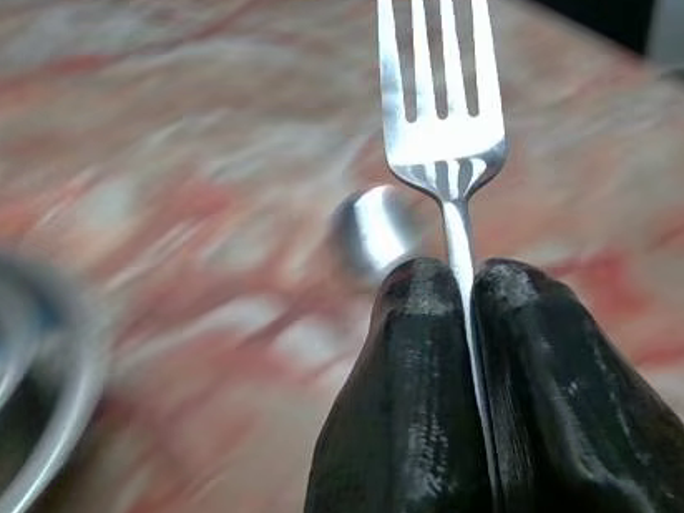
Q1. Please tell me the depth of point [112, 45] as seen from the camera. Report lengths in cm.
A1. Roughly 62cm.

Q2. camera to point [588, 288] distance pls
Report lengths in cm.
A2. Roughly 29cm from the viewpoint.

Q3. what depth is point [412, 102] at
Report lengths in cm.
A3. I'd estimate 14cm.

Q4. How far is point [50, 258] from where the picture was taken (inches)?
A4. Maybe 14in.

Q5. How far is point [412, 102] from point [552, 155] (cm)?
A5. approx 28cm

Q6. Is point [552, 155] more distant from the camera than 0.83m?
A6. No.

